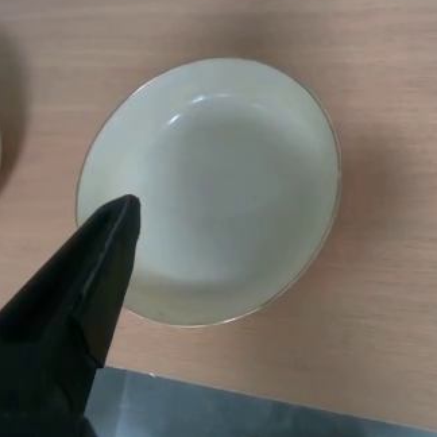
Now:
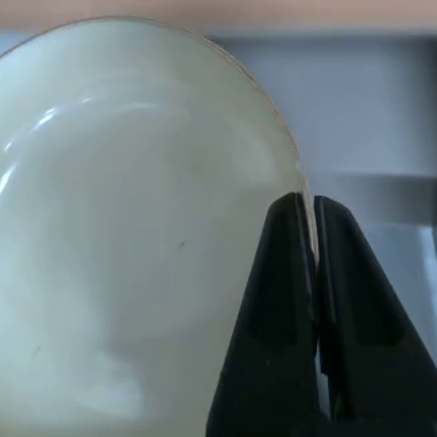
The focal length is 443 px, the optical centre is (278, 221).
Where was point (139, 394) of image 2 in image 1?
out of view
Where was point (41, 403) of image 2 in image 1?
out of view
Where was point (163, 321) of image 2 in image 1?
out of view
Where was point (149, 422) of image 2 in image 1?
out of view
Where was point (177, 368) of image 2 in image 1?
out of view
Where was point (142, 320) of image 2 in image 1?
out of view
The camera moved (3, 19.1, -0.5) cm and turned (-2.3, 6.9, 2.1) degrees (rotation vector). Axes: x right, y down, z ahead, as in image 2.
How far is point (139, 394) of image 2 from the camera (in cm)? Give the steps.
Match in image 1: out of view, so can't triangulate
Depth by eye ≈ 15.2 cm
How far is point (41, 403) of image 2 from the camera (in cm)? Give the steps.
Match in image 1: out of view, so can't triangulate
Depth by eye ≈ 15.0 cm
